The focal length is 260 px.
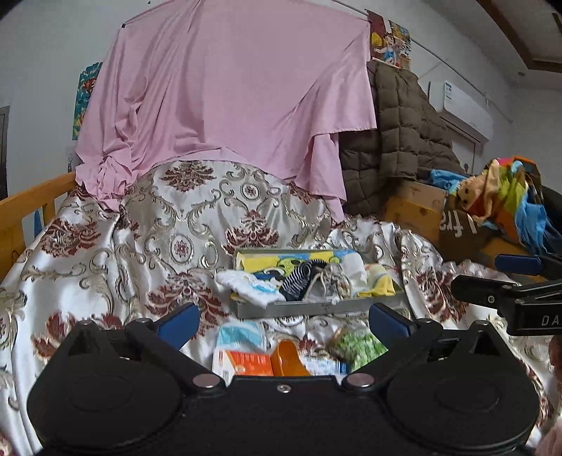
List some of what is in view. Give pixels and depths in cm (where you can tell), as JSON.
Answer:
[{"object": "pale drawstring cord", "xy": [330, 286]}, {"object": "navy-and-white striped sock", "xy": [299, 277], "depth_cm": 52.5}, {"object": "blurred orange-and-white packet", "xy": [246, 363], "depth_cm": 30.7}]

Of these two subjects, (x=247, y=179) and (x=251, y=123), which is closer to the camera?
(x=247, y=179)

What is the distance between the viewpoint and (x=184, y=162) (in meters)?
0.802

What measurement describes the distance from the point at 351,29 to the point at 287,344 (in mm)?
1525

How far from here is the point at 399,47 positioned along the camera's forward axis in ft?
3.950

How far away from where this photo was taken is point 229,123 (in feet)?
3.371

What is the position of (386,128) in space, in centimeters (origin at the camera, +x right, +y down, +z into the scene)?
(36.9, -41.2, 84.3)

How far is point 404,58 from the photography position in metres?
1.249

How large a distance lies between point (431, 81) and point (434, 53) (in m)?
0.293

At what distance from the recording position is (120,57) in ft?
2.492

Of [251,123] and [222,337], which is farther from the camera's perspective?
[251,123]

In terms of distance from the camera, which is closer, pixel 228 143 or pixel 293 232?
pixel 293 232

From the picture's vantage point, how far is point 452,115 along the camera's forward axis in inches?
53.69

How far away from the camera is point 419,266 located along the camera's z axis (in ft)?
2.034

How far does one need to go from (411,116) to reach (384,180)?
0.265 metres

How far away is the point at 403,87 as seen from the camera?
80.7 cm

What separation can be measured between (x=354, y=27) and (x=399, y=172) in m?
0.993

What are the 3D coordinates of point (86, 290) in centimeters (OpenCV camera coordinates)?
(-27.6, 6.7, 28.6)
